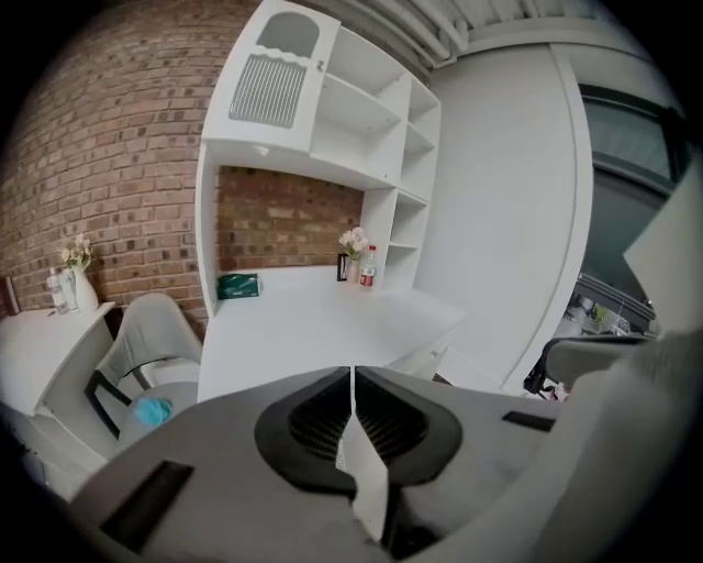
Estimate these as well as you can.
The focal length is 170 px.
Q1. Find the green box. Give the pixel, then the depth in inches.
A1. <237, 286>, 22.5 in

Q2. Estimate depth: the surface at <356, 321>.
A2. 22.6 in.

